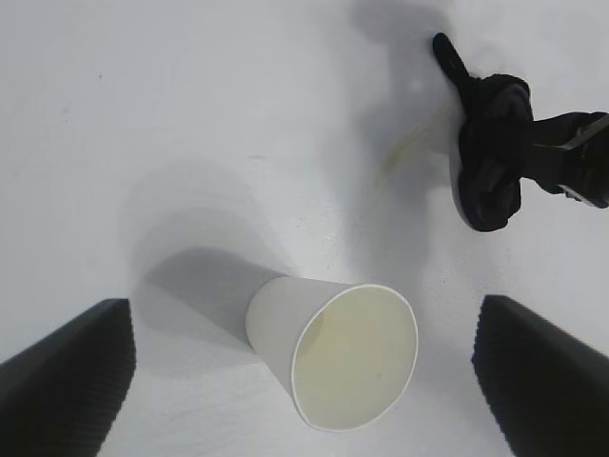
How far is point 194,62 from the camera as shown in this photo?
10.09 inches

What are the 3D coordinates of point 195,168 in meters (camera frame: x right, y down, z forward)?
(-0.061, -0.025, 0.259)

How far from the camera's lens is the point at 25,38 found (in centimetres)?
21.8

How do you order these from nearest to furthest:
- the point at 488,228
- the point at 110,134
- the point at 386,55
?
the point at 110,134 < the point at 386,55 < the point at 488,228

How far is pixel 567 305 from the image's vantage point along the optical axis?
16.63 inches

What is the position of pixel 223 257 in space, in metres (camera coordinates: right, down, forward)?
(-0.048, 0.023, 0.269)

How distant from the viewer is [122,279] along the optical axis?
243 mm

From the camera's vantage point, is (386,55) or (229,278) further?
(386,55)

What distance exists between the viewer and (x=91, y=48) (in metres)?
0.232

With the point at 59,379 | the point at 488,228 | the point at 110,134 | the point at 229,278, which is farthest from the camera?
the point at 488,228

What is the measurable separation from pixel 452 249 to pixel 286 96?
0.542 feet

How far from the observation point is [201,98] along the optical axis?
25.9 centimetres

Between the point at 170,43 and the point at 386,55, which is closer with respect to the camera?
the point at 170,43

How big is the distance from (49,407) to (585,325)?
457 millimetres

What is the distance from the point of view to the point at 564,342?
0.096 metres

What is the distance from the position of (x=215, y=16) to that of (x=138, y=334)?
0.555ft

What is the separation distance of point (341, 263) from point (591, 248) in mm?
262

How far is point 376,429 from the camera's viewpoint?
32.7cm

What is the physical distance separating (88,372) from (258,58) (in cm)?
21.2

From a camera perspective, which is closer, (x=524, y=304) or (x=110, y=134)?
(x=110, y=134)

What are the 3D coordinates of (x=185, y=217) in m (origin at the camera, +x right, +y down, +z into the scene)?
(-0.066, 0.001, 0.257)

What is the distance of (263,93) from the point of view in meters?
0.276

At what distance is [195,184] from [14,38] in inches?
3.97
